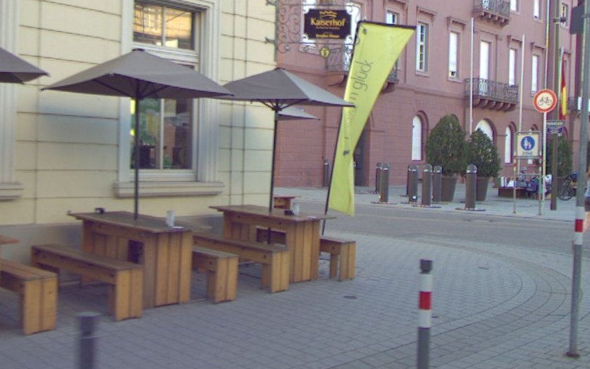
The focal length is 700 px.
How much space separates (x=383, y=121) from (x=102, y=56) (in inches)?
1143

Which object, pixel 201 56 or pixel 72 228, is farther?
pixel 201 56

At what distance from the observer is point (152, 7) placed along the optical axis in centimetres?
902

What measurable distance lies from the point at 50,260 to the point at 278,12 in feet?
16.5

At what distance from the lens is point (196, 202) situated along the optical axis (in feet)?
30.0

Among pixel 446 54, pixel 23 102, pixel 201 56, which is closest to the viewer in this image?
pixel 23 102

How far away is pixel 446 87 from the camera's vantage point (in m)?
41.8

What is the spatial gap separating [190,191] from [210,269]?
1946 millimetres

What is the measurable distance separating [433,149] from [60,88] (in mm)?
20366

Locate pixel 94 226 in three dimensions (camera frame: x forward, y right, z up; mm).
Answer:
(7330, -2143, -430)

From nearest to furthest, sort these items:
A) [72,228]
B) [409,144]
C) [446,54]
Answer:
[72,228] < [409,144] < [446,54]

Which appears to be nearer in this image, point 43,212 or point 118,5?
point 43,212

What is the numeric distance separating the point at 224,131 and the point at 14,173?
307 centimetres

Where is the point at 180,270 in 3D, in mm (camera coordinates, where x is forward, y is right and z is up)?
(8524, -1416, -1017)

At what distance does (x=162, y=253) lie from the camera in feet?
22.1

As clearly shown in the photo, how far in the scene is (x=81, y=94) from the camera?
25.4 ft

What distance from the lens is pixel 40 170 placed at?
7380 millimetres

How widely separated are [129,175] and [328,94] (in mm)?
2610

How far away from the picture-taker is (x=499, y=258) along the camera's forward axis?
11084 millimetres

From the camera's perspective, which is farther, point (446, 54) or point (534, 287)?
point (446, 54)

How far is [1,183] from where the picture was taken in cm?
704

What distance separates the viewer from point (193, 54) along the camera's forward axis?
30.1 feet

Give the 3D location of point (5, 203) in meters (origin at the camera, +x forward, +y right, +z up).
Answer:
(7.11, -3.04, -0.20)
